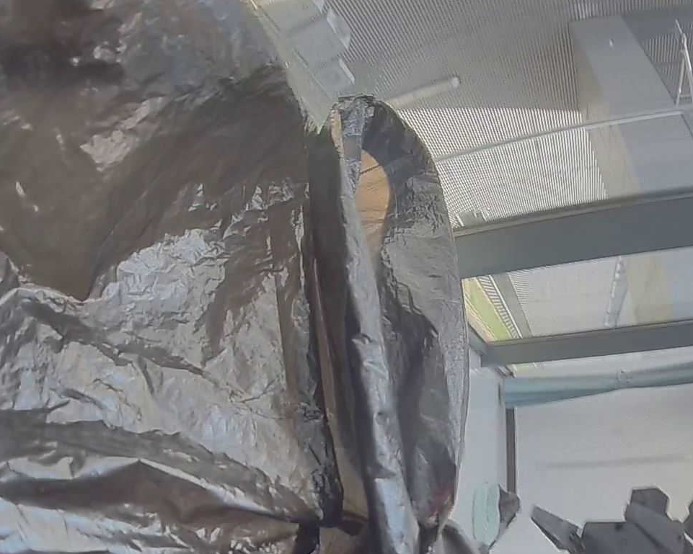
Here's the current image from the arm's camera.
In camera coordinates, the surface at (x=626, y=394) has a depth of 2.44 meters.
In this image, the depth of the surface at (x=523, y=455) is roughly 2.70 meters.
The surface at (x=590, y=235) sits 1.01 meters from the camera.
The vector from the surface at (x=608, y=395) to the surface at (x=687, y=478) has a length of 0.94 meters.
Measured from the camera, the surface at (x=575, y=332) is 2.13 meters away.
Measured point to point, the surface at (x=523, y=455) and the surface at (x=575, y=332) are 1.29 meters apart.
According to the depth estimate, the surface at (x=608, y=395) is 2.53 meters from the camera.
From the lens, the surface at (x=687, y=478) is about 1.84 meters away.
